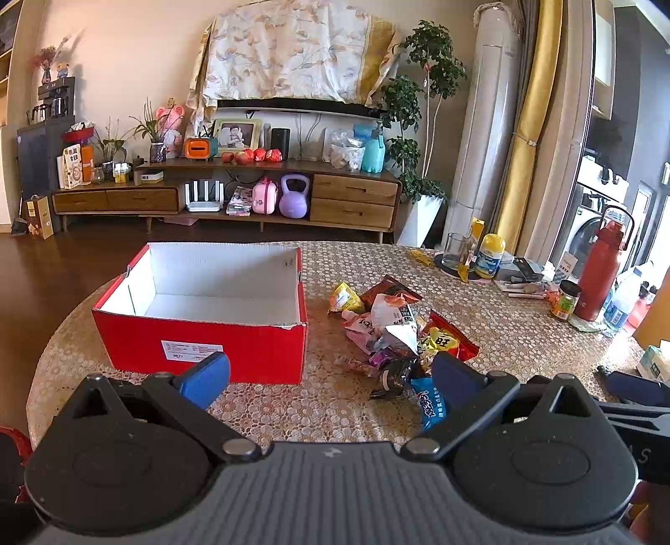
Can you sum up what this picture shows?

It shows a living room seen past a black gripper, with an open red and white box and a pile of wrapped snacks on a table covered by a patterned cloth.

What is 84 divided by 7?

It's 12.

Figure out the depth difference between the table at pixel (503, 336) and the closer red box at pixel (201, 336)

Looks like 0.21 meters.

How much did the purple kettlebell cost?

I can't tell the kettlebell's price from a photo.

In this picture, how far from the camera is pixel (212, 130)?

About 1.85 meters from the camera.

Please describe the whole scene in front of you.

My dark gripper is in front of a table with a patterned cloth, which holds an open box, a heap of colorful packets, and various bottles and jars toward the right. Behind it, a long wooden cabinet stands against the wall with plants, a framed picture and a kettlebell on it. A floral cloth hangs above the cabinet, and a tall potted plant stands beside it.

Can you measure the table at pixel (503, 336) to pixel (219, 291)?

About 0.55 meters apart.

